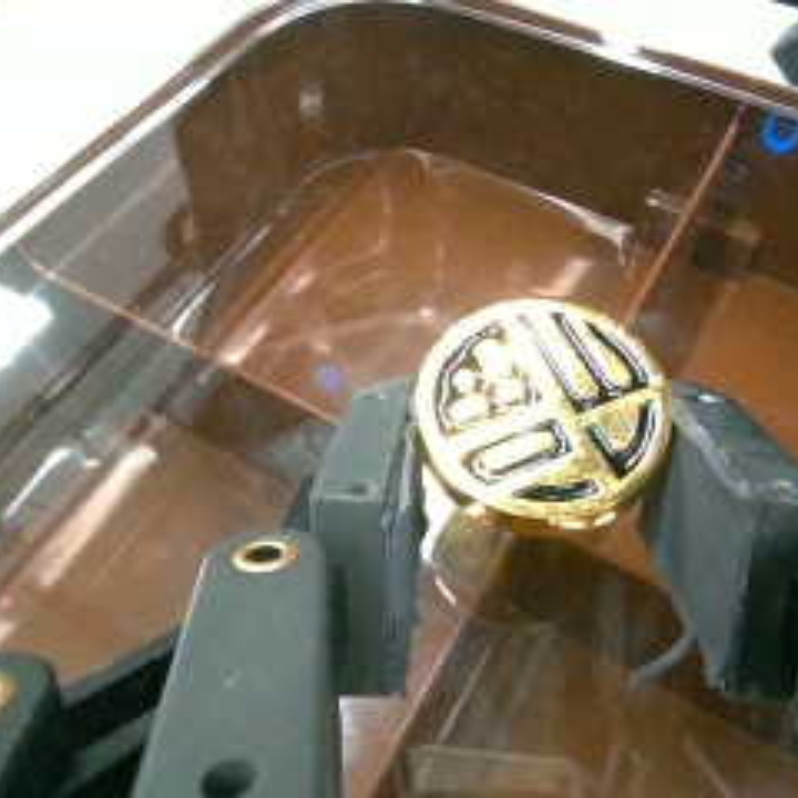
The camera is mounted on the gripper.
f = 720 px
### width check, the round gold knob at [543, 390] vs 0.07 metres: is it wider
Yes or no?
no

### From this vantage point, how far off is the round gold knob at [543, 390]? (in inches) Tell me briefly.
In this image, the depth of the round gold knob at [543, 390] is roughly 3.8 inches.

